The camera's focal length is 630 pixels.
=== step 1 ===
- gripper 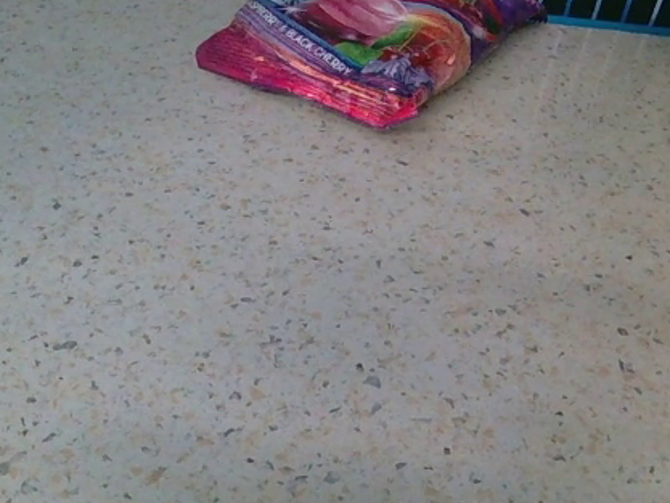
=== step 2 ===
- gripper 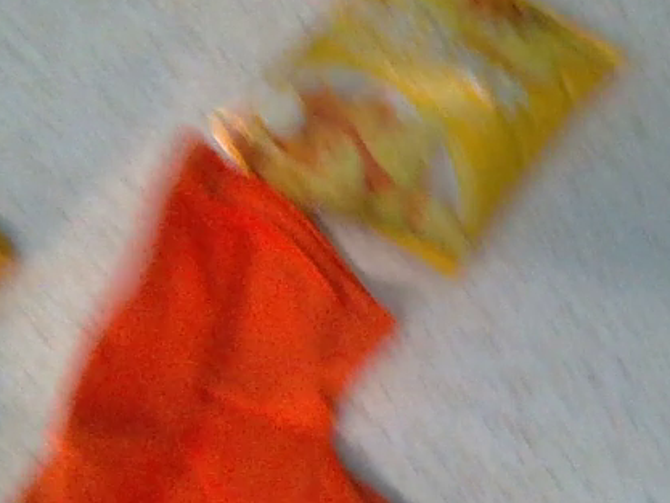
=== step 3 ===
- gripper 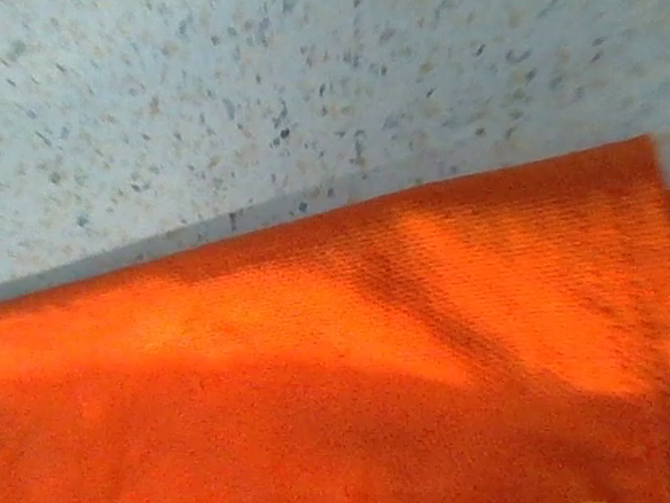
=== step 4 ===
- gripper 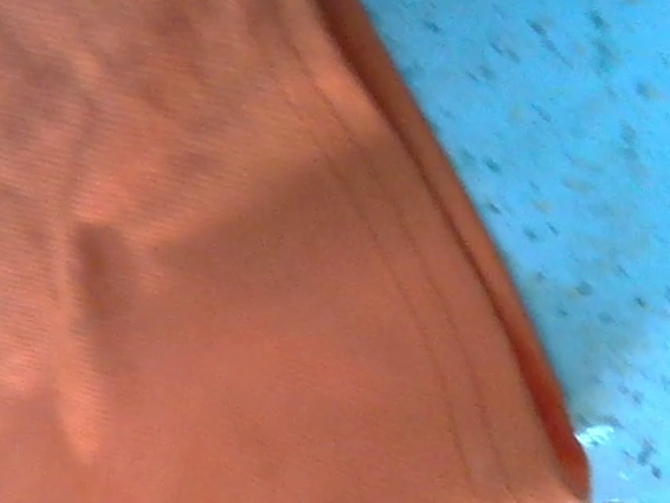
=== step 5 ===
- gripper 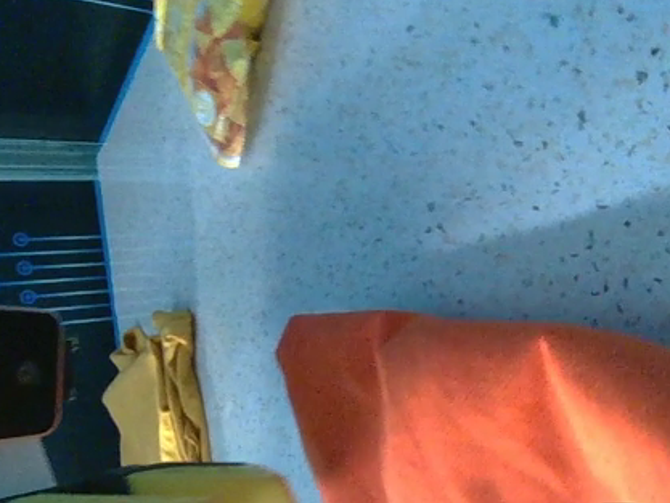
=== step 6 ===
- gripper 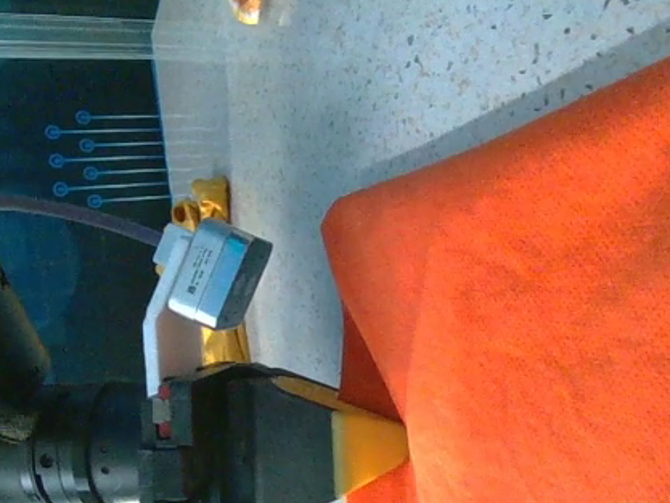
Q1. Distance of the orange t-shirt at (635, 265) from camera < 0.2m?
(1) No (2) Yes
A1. 2

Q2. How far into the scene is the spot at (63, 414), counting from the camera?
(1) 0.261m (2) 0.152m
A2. 1

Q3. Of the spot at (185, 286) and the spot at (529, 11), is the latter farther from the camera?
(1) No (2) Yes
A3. 1

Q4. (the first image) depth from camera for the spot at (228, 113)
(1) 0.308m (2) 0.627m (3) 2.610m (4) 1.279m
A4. 1

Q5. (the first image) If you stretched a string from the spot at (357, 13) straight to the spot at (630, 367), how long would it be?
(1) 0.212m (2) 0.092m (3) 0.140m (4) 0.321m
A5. 1

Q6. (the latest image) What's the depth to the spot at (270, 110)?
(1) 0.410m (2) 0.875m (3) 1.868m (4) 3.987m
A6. 1

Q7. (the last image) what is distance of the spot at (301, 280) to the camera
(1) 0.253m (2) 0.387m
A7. 2

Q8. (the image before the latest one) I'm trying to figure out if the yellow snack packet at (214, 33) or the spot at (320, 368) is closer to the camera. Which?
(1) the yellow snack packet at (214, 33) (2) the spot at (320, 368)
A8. 2

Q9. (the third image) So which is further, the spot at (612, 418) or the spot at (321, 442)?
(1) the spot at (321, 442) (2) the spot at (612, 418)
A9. 1

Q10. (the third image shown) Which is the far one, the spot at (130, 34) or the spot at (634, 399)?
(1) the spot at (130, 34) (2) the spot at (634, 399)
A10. 1

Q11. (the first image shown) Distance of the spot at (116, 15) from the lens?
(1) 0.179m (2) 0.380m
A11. 2

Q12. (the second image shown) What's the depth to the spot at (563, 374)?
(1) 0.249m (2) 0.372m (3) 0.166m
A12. 1

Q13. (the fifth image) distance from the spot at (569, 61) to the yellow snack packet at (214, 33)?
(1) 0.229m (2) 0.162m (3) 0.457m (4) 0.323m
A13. 1

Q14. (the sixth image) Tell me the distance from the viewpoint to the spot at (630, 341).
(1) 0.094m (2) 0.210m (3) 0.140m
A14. 3

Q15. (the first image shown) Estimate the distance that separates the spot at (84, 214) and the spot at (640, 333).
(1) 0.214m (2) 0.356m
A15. 1

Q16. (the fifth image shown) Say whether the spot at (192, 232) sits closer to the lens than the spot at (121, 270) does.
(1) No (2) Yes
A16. 2

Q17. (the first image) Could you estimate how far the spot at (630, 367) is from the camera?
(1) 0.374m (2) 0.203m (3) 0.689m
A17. 2

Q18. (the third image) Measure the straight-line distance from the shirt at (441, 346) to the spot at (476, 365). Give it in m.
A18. 0.009m.

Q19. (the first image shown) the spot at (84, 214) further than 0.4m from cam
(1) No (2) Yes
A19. 1

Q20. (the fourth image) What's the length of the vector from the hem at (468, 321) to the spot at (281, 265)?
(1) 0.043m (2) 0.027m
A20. 1

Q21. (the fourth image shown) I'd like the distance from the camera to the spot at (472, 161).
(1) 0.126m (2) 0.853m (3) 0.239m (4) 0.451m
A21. 1

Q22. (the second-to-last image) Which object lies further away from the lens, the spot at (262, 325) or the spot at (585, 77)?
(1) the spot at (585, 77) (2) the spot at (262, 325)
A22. 2

